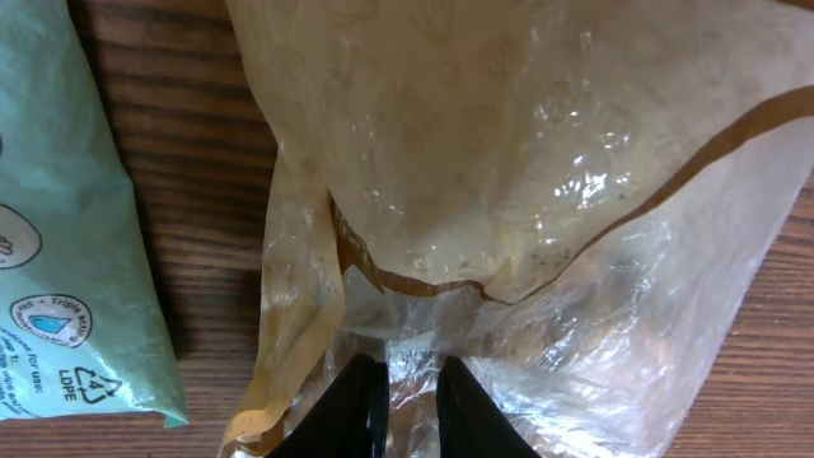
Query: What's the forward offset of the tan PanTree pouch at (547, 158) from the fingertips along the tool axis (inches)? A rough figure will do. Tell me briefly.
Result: 1 inch.
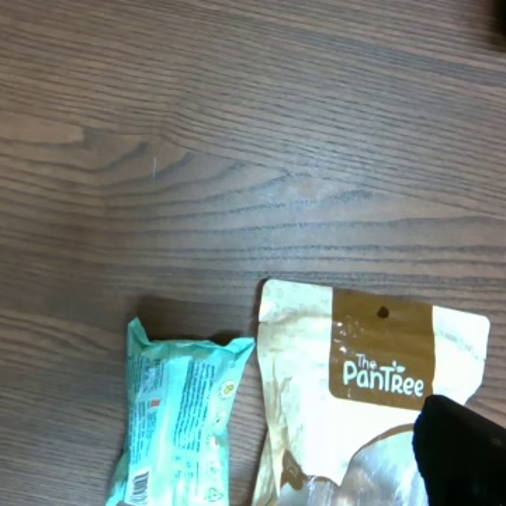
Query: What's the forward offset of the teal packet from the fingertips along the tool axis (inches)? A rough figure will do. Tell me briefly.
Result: 5 inches.
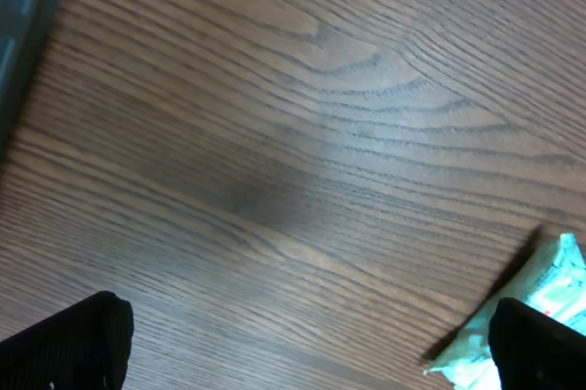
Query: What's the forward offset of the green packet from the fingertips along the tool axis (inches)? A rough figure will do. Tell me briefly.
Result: 4 inches.
